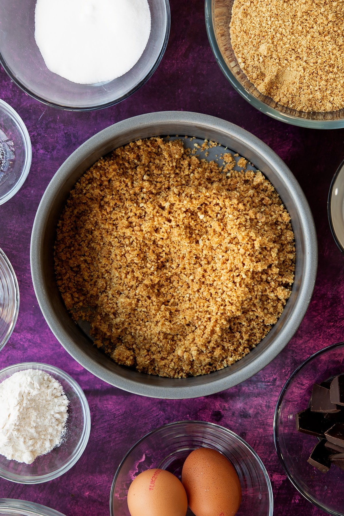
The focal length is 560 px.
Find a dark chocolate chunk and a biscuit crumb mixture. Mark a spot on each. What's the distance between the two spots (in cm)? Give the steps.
Dark chocolate chunk: at (312, 423), depth ≈ 45.2 cm
Biscuit crumb mixture: at (174, 259), depth ≈ 43.5 cm
Offset in the image plane ≈ 17.4 cm
Depth offset = 45.2 − 43.5 = 1.7 cm
Straight-line distance = √(offset in the image plane² + depth offset²) = √(17.4² + 1.7²) = 17.5 cm
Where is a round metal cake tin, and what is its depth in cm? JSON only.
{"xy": [55, 210], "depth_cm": 43.8}
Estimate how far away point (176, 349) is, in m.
0.445
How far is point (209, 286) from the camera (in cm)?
43.0
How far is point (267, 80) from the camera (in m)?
0.440
